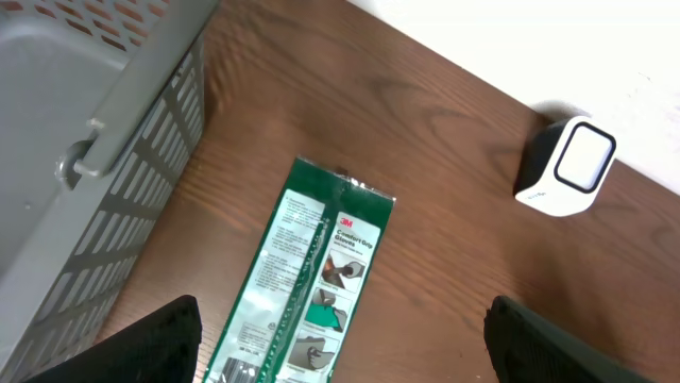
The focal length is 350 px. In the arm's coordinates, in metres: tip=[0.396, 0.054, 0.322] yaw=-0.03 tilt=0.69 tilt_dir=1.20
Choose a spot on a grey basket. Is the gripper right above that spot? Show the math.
Grey basket: pixel (102, 56)
Going straight down, the gripper lands at: (264, 270)
Gap right in the image ≈ -0.187 m
Gap up in the image ≈ 0.225 m
Image right, in the arm's axes = (cos(yaw), sin(yaw)) = (cos(-0.03), sin(-0.03)) = (1.000, -0.030)
Image up, in the arm's axes = (-sin(yaw), cos(yaw)) = (0.030, 1.000)
Move = gap right × image right + gap up × image up = -0.187 × (1.000, -0.030) + 0.225 × (0.030, 1.000) = (-0.180, 0.231) m
Goal = tip + move = (0.396, 0.054) + (-0.180, 0.231) = (0.216, 0.285) m
Distance to move = √((-0.180)² + 0.231²) = 0.293 m
Lined up (within 0.02 m)? 0.293 ≥ 0.02, so no
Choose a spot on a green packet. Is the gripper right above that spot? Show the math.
Green packet: pixel (293, 310)
Going straight down, the gripper lands at: (264, 270)
Gap right in the image ≈ 0.034 m
Gap up in the image ≈ -0.044 m
Image right, in the arm's axes = (cos(yaw), sin(yaw)) = (cos(-0.03), sin(-0.03)) = (1.000, -0.030)
Image up, in the arm's axes = (-sin(yaw), cos(yaw)) = (0.030, 1.000)
Move = gap right × image right + gap up × image up = 0.034 × (1.000, -0.030) + (-0.044) × (0.030, 1.000) = (0.033, -0.045) m
Goal = tip + move = (0.396, 0.054) + (0.033, -0.045) = (0.429, 0.009) m
Distance to move = √(0.033² + (-0.045)²) = 0.056 m
Lined up (within 0.02 m)? 0.056 ≥ 0.02, so no
